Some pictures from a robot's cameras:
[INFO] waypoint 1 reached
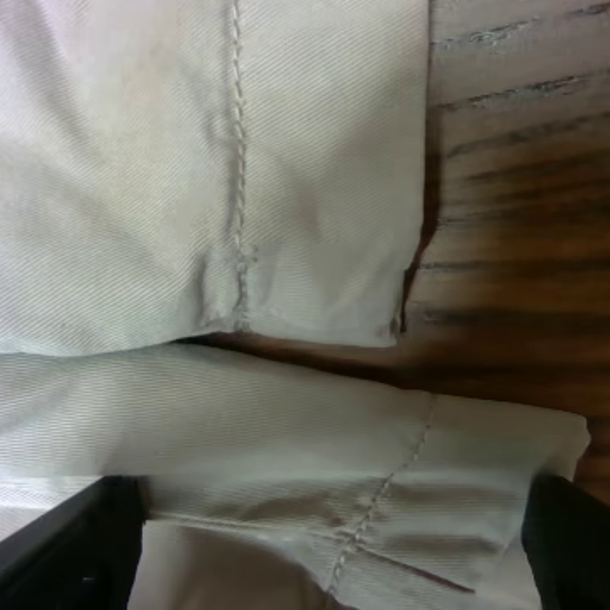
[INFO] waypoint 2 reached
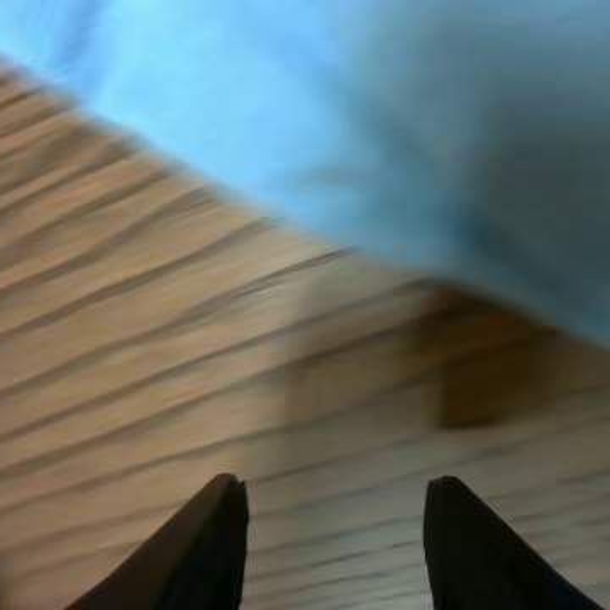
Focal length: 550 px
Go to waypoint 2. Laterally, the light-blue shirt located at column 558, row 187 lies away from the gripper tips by 4.0 cm to the right.
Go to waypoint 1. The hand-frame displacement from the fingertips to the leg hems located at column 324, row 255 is 0.2 cm to the left, 4.0 cm up and 1.6 cm forward.
